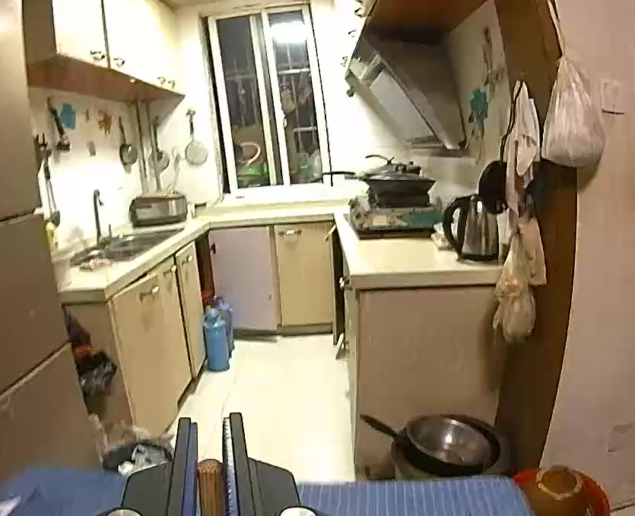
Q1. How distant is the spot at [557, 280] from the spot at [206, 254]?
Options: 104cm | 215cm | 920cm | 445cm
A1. 215cm

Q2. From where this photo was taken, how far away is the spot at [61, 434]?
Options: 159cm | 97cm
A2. 97cm

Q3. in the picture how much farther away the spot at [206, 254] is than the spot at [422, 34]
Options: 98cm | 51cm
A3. 98cm

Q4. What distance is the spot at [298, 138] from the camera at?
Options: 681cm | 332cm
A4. 332cm

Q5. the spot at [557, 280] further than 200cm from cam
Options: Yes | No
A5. No

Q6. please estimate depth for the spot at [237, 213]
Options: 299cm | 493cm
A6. 299cm

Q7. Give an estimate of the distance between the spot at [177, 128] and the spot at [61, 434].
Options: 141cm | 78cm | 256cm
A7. 256cm

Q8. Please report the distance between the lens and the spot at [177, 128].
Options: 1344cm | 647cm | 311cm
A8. 311cm

